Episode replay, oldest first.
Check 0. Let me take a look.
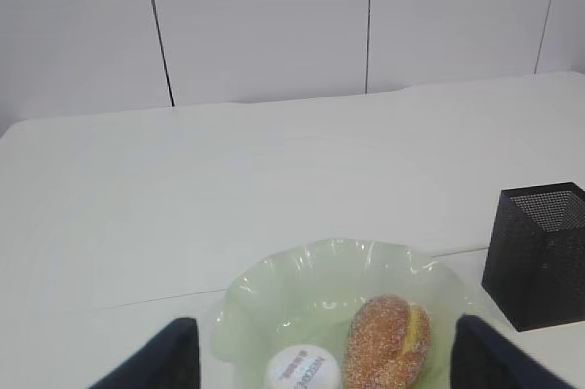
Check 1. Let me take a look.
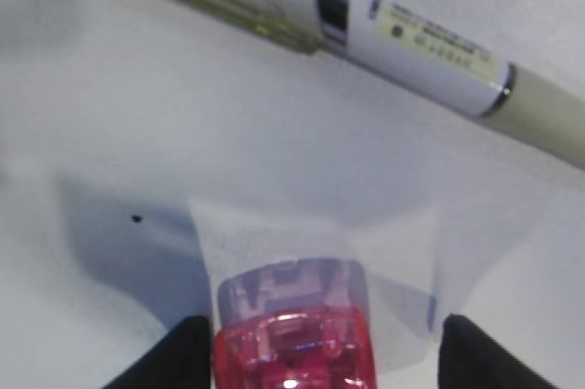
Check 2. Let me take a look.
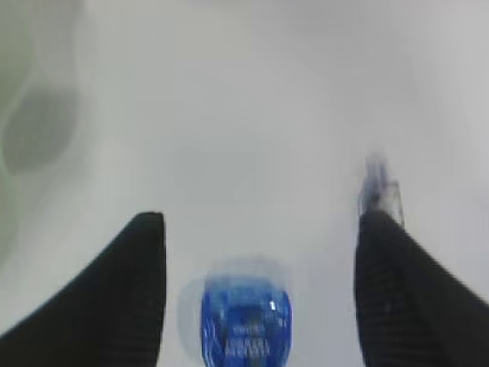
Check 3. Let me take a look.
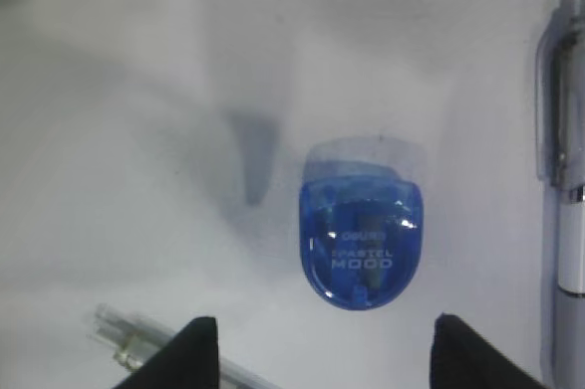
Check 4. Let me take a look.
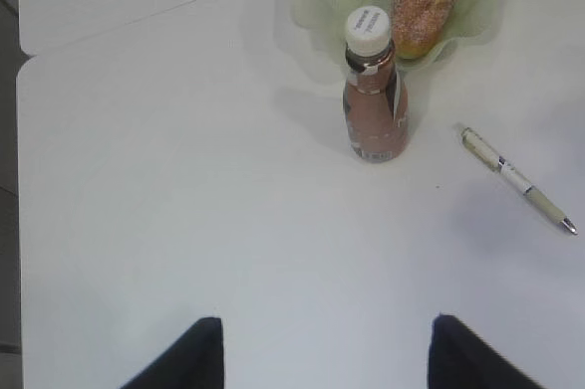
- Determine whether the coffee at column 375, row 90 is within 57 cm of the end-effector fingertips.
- Yes
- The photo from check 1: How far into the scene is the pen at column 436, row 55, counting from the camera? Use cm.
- 8.9 cm
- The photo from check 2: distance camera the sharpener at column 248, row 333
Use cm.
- 22.6 cm
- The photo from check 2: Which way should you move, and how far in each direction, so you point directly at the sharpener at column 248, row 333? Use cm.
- Left by 0.4 cm / down by 9.2 cm
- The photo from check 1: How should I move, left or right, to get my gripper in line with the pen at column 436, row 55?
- Right
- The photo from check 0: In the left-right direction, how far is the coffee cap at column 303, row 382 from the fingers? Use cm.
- Left by 0.8 cm
